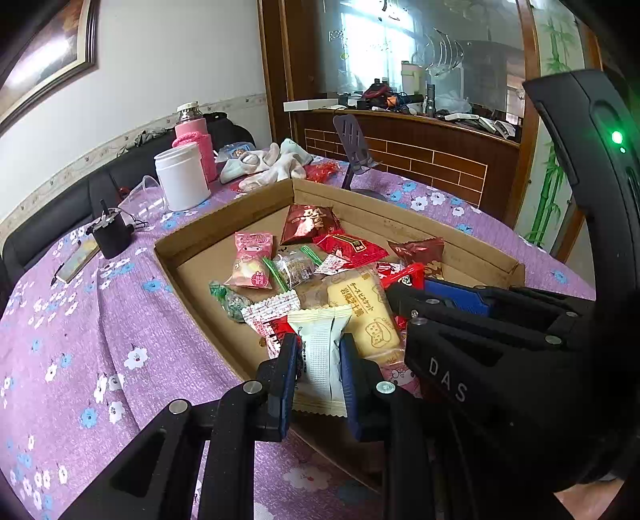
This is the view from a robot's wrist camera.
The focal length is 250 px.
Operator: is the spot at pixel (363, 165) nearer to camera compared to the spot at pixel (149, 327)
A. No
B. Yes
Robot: A
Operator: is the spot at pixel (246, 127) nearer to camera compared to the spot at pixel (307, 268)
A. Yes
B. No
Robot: B
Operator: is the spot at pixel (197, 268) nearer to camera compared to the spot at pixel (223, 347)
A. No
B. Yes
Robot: A
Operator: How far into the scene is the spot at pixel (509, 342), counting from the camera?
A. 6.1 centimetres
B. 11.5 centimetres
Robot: A
